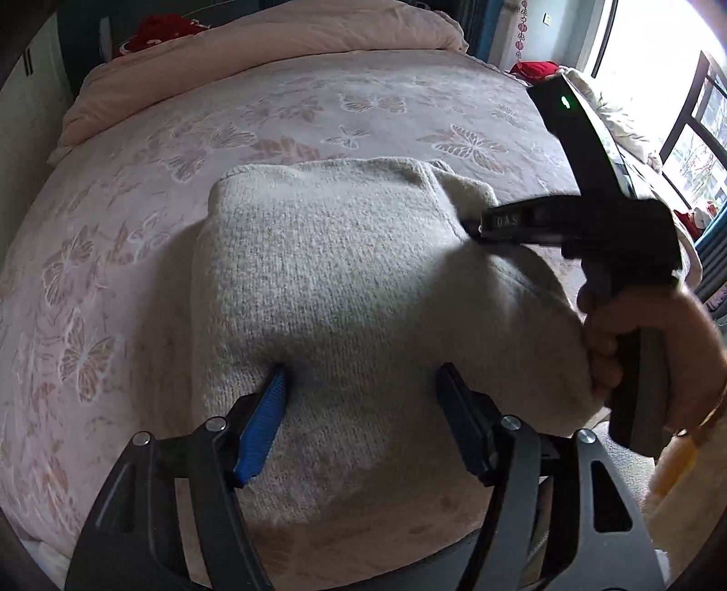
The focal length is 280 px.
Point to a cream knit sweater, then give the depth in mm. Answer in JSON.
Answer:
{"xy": [345, 282], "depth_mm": 142}

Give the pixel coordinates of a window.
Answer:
(682, 91)

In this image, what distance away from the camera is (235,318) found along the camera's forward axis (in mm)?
124

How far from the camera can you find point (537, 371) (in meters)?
0.132

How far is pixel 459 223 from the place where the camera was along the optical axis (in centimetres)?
19.5

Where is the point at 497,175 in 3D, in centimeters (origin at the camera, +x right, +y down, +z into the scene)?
(17.6, -15.6, 30.9)

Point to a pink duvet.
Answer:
(272, 41)

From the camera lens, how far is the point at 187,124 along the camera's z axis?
37.8 centimetres

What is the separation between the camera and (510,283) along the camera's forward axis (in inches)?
6.25

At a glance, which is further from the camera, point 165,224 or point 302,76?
point 302,76

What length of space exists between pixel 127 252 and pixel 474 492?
37.2 cm

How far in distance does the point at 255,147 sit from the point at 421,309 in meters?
0.323

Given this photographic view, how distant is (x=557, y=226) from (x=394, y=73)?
69.2 cm

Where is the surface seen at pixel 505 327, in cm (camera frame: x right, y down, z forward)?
(8.0, 1.7, 14.2)

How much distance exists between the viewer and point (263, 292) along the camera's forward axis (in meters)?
0.134

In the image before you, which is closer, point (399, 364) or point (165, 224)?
point (399, 364)

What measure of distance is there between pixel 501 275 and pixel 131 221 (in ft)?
1.256

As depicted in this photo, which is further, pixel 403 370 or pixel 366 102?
pixel 366 102

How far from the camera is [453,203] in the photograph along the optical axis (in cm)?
21.8

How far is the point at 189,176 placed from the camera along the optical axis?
0.285m
